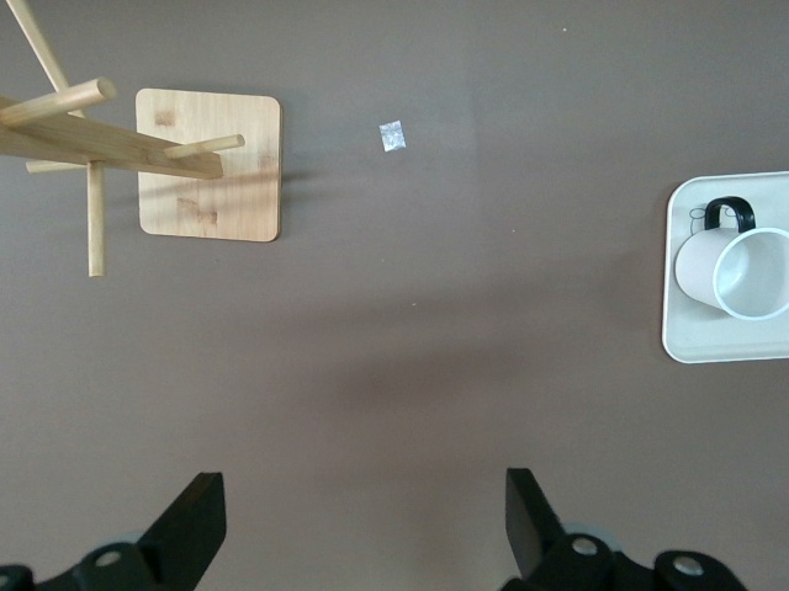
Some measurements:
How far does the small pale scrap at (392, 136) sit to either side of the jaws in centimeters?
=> Right by 0.3 cm
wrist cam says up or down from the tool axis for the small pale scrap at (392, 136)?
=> Up
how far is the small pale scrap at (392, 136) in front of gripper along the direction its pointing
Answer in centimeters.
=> 38.8 cm
